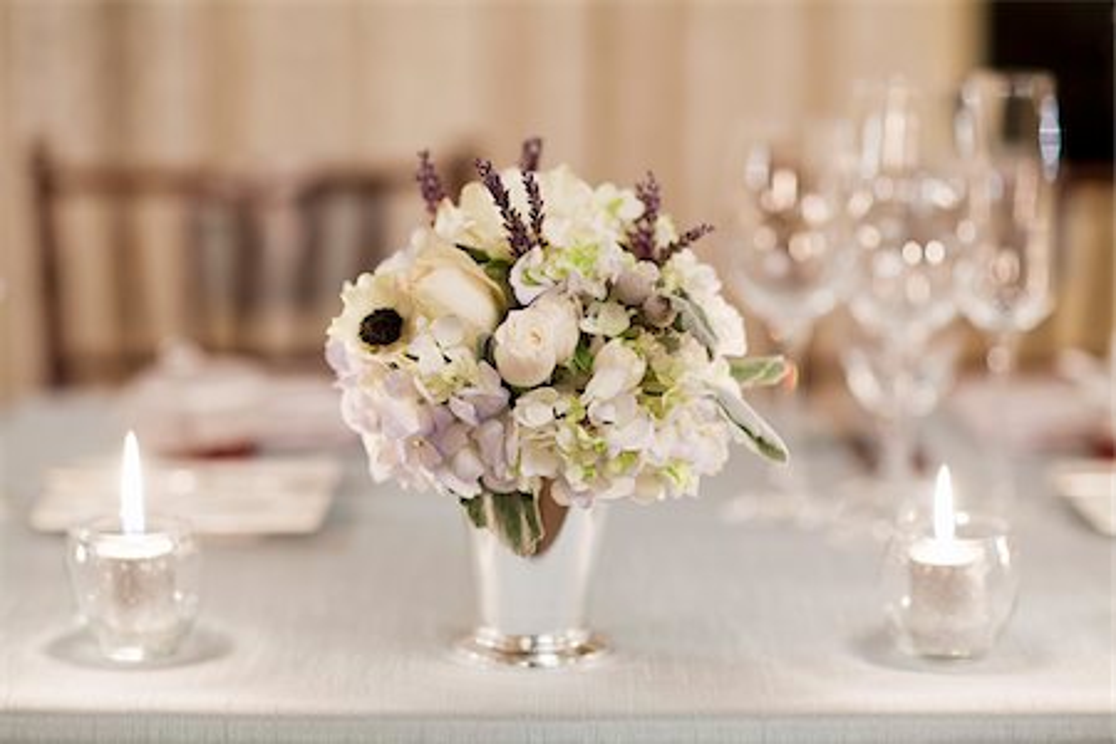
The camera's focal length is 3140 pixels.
- Would the flower arrangement make it through a 10 cm-wide passage?
- No
- Would a 3 cm slot accommodate the silver vase widthwise?
- No
- how wide the lit candle located at (135, 576) is in cm?
- I'd say 6 cm.
